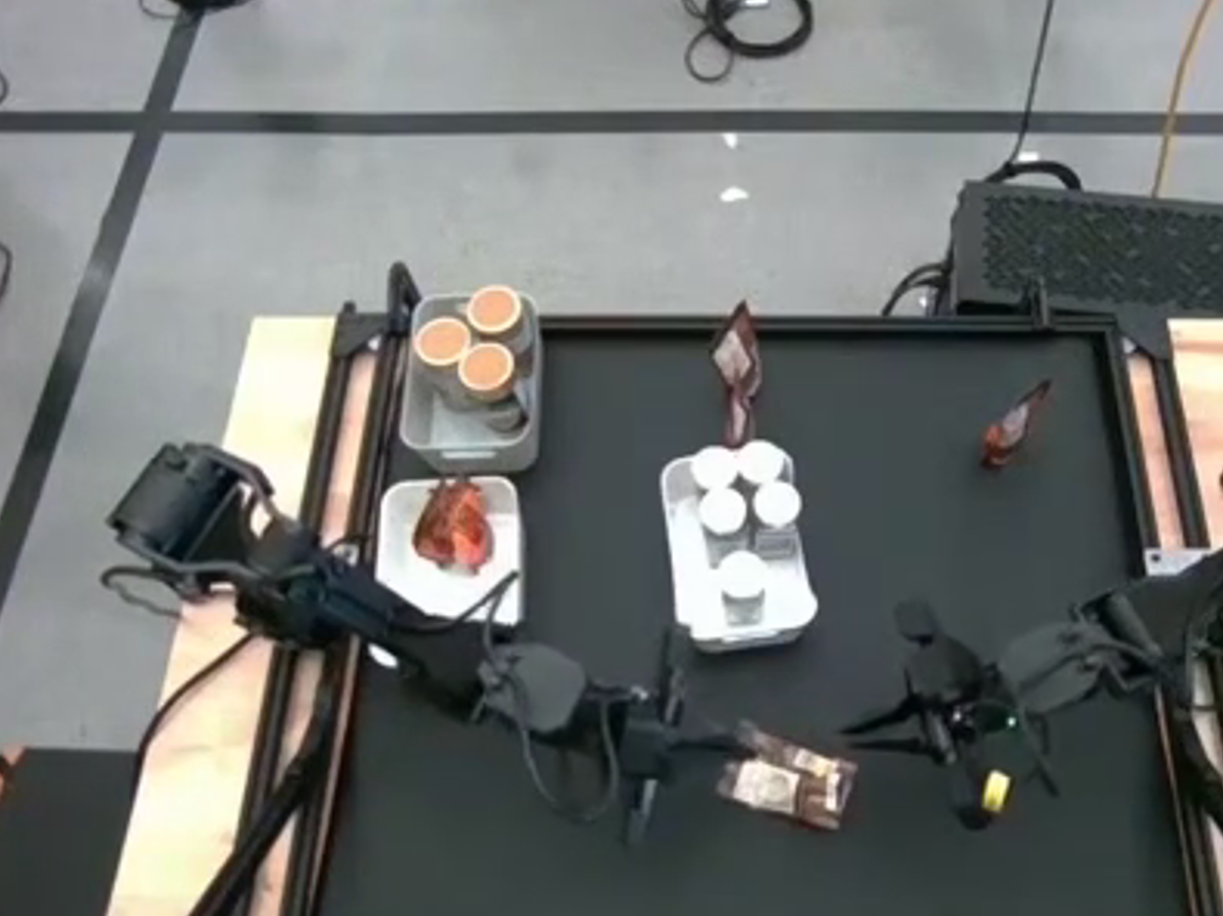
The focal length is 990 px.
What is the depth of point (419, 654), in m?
0.758
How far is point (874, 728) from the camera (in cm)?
82.7
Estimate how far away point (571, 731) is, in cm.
78.3
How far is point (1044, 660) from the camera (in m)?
0.701
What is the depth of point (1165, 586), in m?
0.745
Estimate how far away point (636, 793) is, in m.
0.806
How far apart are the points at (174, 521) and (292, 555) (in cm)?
8.0
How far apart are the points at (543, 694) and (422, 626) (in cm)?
11.9
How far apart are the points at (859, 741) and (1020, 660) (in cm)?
18.0
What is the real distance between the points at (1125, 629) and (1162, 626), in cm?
2.7
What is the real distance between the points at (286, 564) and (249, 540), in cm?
13.1
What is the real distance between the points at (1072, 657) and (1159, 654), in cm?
9.2
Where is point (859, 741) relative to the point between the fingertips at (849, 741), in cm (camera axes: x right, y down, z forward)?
0.7, -0.3, -1.0
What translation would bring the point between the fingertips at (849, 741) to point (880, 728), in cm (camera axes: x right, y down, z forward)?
2.5, -1.2, -0.7
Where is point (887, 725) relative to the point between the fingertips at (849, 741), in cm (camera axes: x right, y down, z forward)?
3.0, -1.5, -0.7
